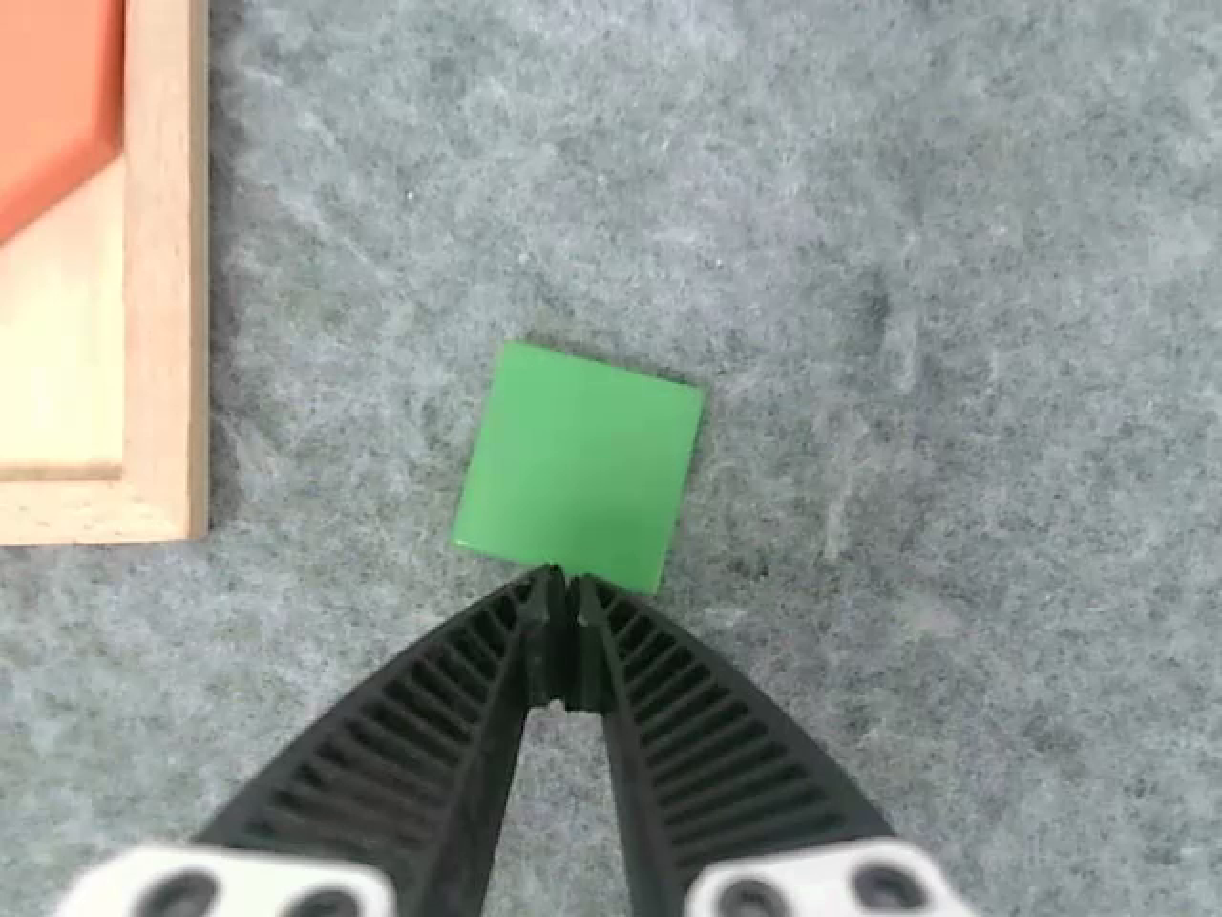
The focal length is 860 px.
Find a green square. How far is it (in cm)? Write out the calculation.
Location: (583, 465)
Edge pixels: (474, 440), (683, 494)
Apparent size = sqrt((683 - 474)**2 + (494 - 440)**2) = 216 px
True size ~ 3.6 cm
Depth = focal length * true size / apparent size = 860 * 3.6 / 216 = 14.3 cm
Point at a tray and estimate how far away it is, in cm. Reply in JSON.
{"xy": [165, 287], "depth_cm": 13.2}
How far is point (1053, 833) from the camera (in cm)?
16.0
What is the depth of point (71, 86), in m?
0.131
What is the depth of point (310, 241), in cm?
14.4
